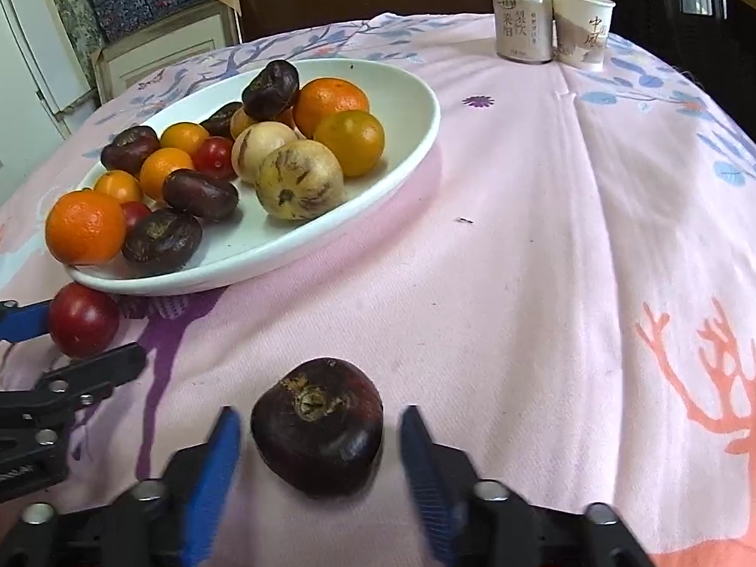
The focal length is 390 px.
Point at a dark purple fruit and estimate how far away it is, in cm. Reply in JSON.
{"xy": [318, 434], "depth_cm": 10.5}
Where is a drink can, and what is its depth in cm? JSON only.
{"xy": [521, 21], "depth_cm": 26.8}
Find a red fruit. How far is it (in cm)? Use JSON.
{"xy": [85, 320], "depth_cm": 16.3}
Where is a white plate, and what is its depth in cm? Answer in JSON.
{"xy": [418, 103], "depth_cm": 20.5}
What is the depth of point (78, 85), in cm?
112.2
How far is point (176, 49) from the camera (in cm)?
102.6
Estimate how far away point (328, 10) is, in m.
0.899
